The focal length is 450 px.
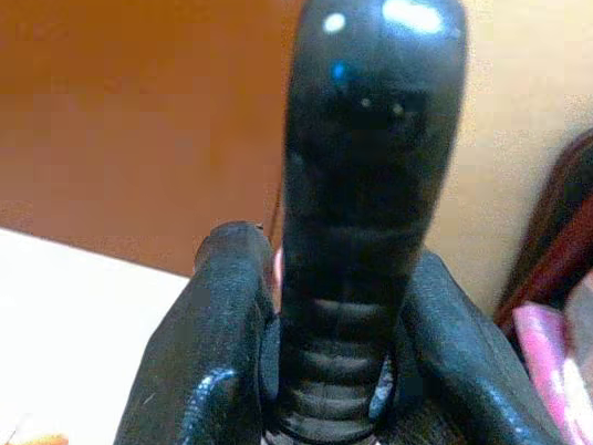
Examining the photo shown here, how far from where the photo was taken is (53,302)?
3.304 feet

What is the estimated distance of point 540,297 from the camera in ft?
2.627

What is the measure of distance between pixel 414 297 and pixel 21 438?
0.950m

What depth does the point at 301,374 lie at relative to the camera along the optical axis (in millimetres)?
66

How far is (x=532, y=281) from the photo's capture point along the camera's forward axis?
0.807 meters

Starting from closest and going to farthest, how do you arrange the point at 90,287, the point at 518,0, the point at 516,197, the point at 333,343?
the point at 333,343
the point at 518,0
the point at 516,197
the point at 90,287

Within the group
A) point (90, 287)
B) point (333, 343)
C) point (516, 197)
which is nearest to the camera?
point (333, 343)

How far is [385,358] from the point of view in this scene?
7.2 cm

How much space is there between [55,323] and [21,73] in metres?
0.532

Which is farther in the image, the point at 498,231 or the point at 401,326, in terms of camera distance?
the point at 498,231

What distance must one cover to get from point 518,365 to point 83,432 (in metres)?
0.930

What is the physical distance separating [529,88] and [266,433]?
79.0cm

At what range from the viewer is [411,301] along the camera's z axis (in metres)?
0.072

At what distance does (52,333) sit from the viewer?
3.099 ft

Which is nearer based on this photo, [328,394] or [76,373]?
[328,394]

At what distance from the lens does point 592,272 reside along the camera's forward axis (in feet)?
2.343

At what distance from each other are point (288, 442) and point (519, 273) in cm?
89.8

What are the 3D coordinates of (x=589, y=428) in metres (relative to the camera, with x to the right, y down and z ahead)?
(0.391, 0.275, 0.615)

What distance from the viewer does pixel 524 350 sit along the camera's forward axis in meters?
0.749

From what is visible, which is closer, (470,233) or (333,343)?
(333,343)

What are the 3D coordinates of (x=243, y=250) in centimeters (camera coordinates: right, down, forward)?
(-0.9, 0.5, 7.7)

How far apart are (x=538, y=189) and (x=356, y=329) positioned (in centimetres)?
87.7

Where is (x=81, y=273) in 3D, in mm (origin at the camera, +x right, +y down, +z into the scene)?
(-534, 127, 1090)
